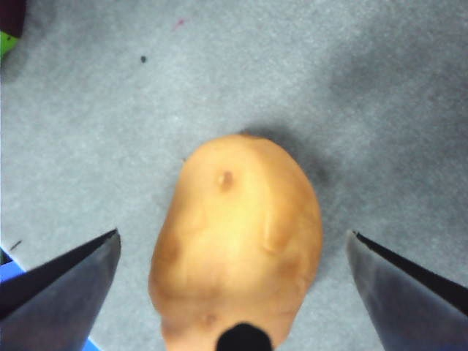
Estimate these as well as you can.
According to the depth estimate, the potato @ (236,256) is 0.105 m from the camera.
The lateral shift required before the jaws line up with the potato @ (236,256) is 0.001 m left.
